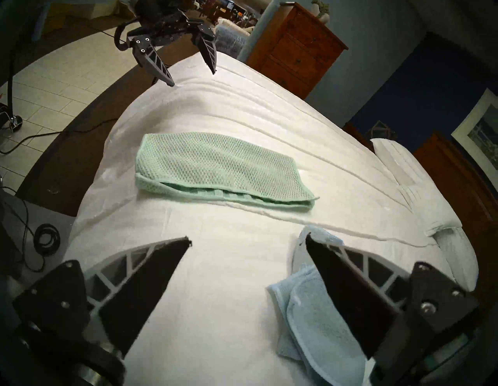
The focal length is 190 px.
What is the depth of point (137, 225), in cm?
19.6
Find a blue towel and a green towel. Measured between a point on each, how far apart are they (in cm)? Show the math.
Blue towel: at (317, 337), depth ~ 15.4 cm
Green towel: at (182, 165), depth ~ 24.6 cm
Difference in the image plane ~ 22.5 cm
Depth difference = 24.6 - 15.4 = 9.2 cm
Total distance = sqrt(difference in the image plane**2 + depth difference**2) = sqrt(22.5**2 + 9.2**2) = 24.3 cm
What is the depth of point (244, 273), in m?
0.182
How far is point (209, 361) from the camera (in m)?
0.121
